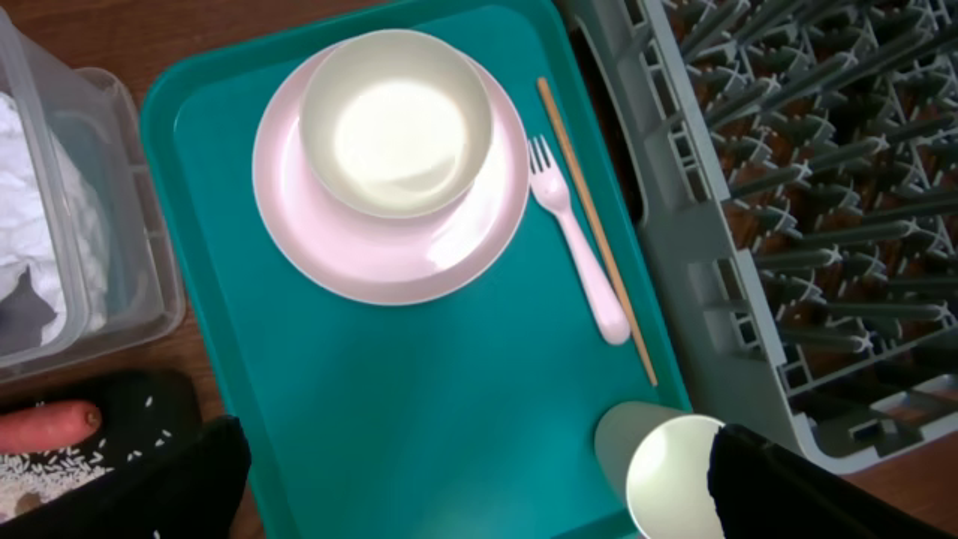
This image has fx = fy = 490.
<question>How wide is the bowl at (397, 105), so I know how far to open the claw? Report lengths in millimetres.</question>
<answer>127</answer>
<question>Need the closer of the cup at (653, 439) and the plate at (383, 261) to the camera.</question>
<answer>cup</answer>
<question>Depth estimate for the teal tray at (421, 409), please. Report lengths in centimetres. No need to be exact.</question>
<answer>34</answer>
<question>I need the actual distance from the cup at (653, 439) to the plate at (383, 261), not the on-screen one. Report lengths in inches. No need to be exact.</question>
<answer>8</answer>
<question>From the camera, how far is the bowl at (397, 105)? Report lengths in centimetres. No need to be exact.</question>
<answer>34</answer>
